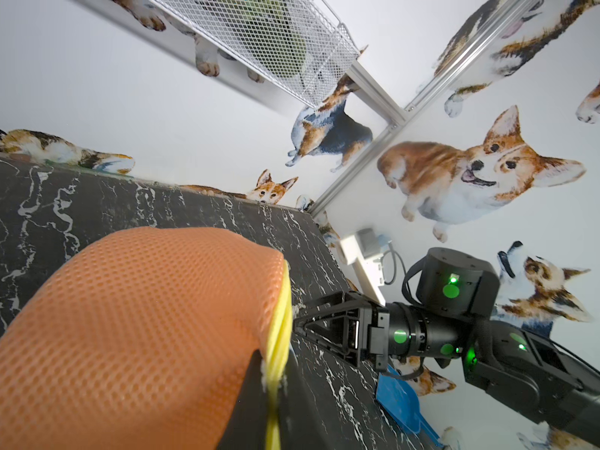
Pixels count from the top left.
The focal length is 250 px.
**If I'm looking through this camera, how far away is pixel [239, 128]?
a. 33 inches
b. 15 inches
c. 10 inches
d. 22 inches**
d

**How far are pixel [530, 368] and pixel [9, 120] from each other?
a. 50 inches
b. 30 inches
c. 18 inches**
b

**Estimate the camera's range to pixel [461, 272].
a. 12 inches
b. 22 inches
c. 7 inches**
a

**Give me the range from the camera to pixel [60, 241].
a. 8 inches
b. 14 inches**
b

